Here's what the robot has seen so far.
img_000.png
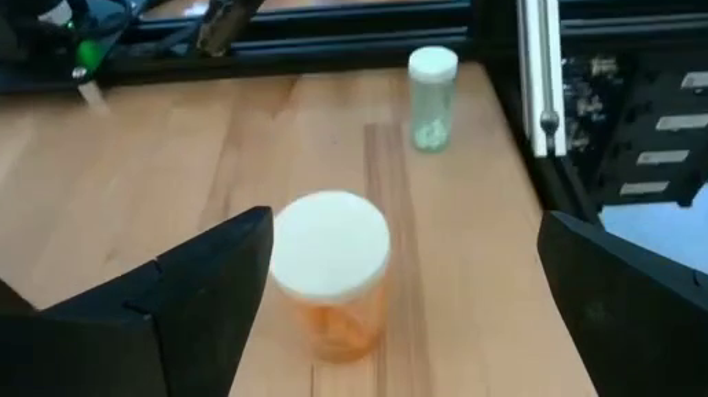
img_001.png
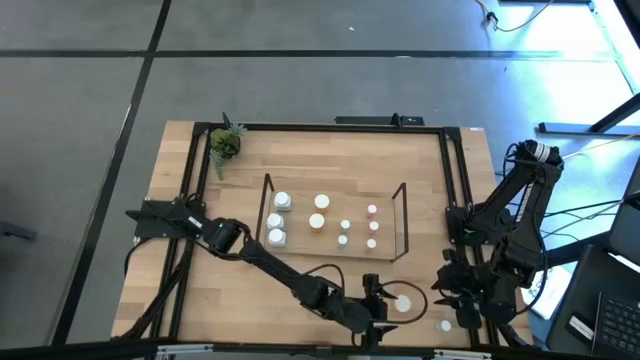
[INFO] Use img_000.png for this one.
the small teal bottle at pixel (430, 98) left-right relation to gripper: right
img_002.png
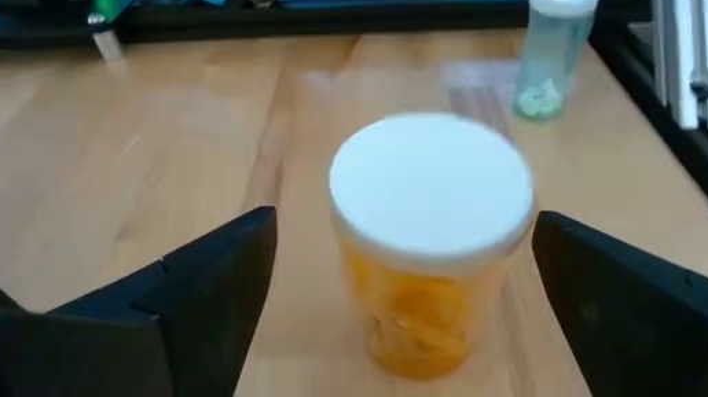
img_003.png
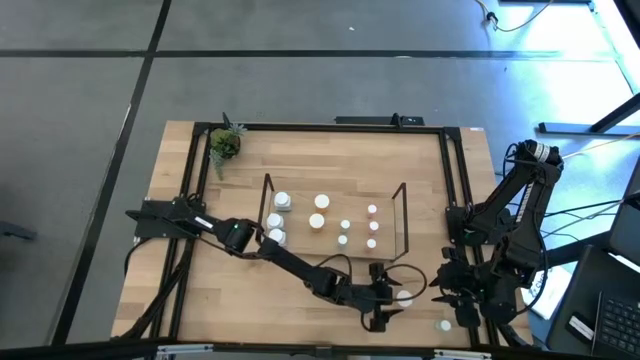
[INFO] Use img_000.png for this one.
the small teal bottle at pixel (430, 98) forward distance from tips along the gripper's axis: 15 centimeters
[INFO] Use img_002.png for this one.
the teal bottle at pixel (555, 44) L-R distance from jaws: right 7 centimeters
